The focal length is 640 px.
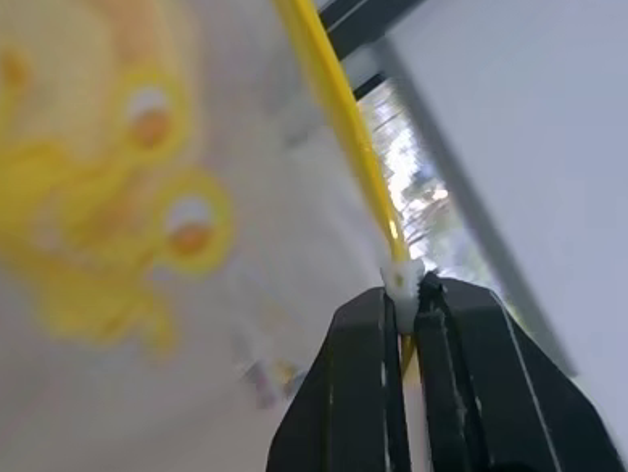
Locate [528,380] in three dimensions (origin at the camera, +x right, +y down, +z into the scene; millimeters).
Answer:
(24, 16, 68)

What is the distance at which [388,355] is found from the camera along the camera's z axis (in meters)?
0.078

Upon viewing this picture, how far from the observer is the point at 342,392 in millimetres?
71

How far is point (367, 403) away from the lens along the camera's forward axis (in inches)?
2.71

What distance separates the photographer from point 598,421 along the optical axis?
0.063 meters

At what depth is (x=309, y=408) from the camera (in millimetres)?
73

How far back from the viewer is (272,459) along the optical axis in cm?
6.9

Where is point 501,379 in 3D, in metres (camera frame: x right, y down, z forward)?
(0.021, 0.016, 0.068)

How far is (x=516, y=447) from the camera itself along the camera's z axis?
2.42 inches

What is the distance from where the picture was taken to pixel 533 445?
6.1cm

